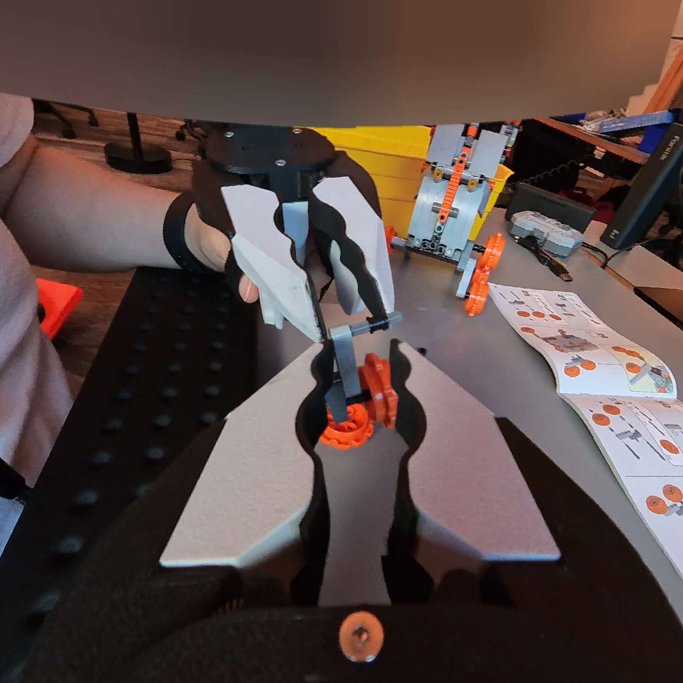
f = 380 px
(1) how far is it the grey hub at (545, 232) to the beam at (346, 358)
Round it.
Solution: 53 centimeters
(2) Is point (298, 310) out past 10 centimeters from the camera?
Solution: Yep
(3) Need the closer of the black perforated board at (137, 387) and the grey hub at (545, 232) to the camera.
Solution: The black perforated board
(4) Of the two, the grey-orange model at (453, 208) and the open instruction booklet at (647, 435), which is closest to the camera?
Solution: The open instruction booklet
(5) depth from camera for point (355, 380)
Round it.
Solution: 16 centimeters
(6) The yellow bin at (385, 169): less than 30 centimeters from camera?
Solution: Nope
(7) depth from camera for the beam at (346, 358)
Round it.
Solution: 16 centimeters
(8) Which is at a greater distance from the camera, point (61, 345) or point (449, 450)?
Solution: Point (61, 345)
